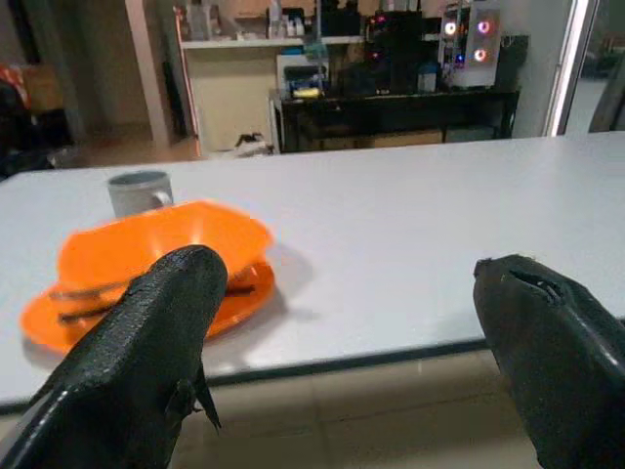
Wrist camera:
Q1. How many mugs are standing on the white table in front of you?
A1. There is one mug on the table.

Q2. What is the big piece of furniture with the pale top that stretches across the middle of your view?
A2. A white table

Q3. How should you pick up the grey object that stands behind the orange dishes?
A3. Grip it gently by its handle or around its sides and keep it upright in case there is liquid inside.

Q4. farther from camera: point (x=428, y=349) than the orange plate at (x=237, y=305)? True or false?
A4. false

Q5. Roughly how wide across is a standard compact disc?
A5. A standard compact disc is about 12 centimetres across.

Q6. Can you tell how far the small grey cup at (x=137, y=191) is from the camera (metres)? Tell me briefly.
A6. Approximately 0.49m.

